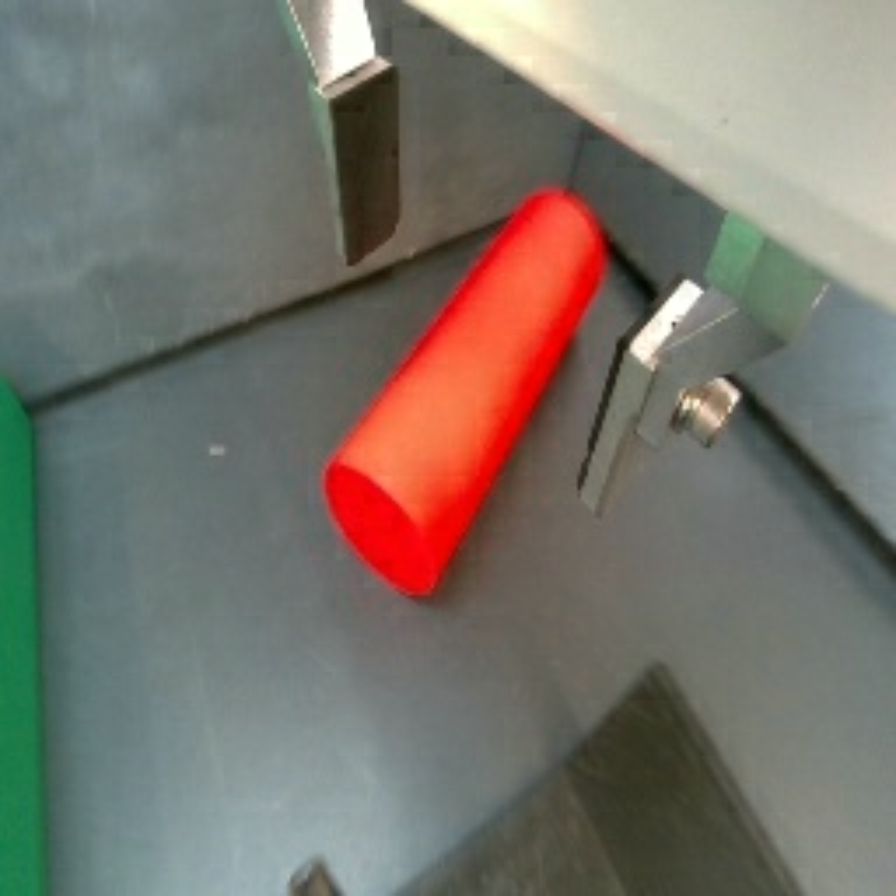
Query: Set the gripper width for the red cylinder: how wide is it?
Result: About 1.9in
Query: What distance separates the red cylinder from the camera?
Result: About 7.0in
